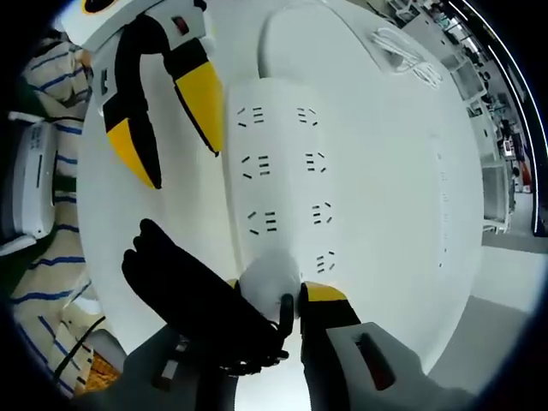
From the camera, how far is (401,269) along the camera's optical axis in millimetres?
247

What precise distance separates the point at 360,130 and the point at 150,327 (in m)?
0.379

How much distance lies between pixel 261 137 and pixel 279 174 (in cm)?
3.7

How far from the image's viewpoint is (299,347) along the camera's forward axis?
19.6 cm

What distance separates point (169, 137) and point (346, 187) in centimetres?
20.9

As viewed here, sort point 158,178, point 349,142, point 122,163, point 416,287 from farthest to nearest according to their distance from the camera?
1. point 416,287
2. point 349,142
3. point 122,163
4. point 158,178

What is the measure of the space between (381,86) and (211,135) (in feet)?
0.993

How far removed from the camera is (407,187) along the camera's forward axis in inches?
9.35

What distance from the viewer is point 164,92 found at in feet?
0.501

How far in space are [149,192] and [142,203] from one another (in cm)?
1.4

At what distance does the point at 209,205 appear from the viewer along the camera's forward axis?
17.0 cm

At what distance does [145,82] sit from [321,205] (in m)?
0.259

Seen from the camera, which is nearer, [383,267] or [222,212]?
[222,212]

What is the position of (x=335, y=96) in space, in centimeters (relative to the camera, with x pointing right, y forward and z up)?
(8.5, 20.7, 14.8)

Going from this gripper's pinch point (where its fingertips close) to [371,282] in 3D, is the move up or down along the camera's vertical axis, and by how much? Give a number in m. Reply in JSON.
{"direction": "down", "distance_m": 0.061}

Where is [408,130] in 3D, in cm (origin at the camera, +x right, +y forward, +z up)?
(24.3, 23.8, 13.2)

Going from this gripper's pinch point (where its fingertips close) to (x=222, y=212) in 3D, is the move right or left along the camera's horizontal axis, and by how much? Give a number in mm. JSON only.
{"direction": "left", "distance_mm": 61}

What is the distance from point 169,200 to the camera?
0.159m

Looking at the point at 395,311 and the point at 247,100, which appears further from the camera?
the point at 395,311

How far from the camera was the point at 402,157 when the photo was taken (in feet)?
0.765

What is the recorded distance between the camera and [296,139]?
0.162m

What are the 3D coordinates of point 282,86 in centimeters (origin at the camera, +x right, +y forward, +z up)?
(1.0, 16.5, 12.7)

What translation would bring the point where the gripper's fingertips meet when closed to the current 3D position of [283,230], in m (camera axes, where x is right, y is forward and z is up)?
(-0.002, 0.029, 0.032)

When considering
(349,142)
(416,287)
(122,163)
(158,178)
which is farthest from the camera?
(416,287)

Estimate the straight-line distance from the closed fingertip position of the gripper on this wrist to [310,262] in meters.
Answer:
0.055

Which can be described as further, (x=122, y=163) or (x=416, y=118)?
(x=416, y=118)

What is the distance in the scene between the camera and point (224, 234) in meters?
0.173
